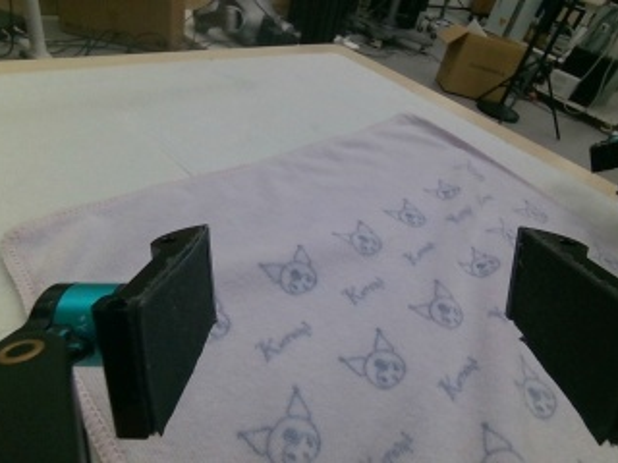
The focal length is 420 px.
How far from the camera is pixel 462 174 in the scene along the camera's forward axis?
35.6 cm

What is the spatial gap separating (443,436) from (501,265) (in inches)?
5.34

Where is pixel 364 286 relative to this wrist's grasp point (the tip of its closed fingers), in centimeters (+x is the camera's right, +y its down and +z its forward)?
(1.7, 2.2, 11.1)

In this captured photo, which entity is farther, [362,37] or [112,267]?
[362,37]

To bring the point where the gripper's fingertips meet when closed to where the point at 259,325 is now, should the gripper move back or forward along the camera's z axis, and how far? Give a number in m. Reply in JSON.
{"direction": "forward", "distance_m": 0.077}

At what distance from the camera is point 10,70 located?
32.0cm

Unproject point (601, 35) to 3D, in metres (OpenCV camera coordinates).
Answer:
(1.987, -1.332, 2.765)

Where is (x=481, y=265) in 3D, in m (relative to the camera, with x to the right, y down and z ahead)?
(0.109, 0.021, 0.261)

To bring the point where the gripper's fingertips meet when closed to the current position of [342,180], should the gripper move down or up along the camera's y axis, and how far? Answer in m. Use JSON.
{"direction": "up", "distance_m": 0.044}

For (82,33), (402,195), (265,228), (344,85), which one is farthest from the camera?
(82,33)

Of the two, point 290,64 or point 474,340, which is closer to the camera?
point 474,340

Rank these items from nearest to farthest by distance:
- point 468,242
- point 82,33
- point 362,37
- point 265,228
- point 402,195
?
1. point 265,228
2. point 468,242
3. point 402,195
4. point 82,33
5. point 362,37

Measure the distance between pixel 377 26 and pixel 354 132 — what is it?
3371 millimetres

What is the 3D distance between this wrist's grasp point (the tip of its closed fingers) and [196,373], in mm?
91

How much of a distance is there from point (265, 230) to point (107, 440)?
0.130 meters

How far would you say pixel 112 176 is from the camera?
0.814 ft

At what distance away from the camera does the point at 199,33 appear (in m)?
2.238

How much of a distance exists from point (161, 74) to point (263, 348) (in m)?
0.293

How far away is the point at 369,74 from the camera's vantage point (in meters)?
0.517

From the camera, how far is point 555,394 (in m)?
0.196

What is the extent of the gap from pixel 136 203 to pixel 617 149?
1.155ft

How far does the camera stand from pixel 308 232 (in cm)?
24.9

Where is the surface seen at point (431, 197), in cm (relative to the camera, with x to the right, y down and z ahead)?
(9.3, -2.6, 31.5)

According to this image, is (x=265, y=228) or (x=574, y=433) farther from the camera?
(x=265, y=228)

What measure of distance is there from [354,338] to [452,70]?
2693 millimetres

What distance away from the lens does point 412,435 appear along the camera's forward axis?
0.540 ft

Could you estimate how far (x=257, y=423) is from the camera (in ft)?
0.509
